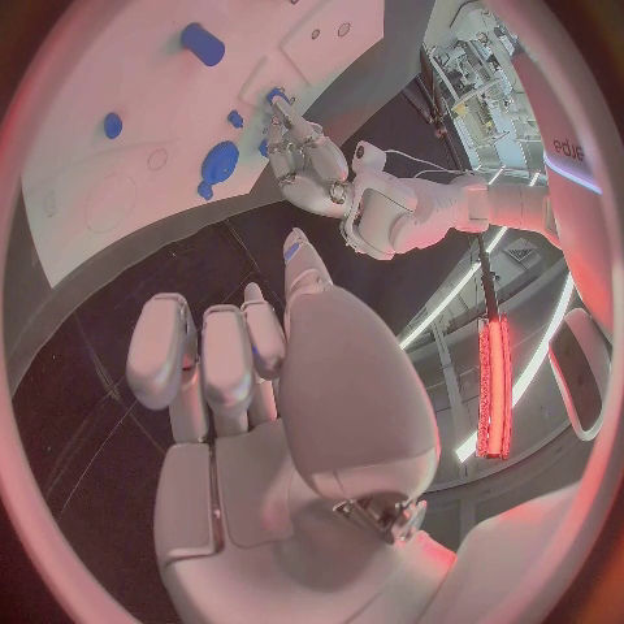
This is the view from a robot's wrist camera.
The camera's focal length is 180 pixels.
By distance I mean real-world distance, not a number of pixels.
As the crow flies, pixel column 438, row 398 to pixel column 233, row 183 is 320.3 cm.
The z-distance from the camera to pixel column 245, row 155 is 25.1 cm.
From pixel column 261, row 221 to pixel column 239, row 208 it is 55.8 cm.
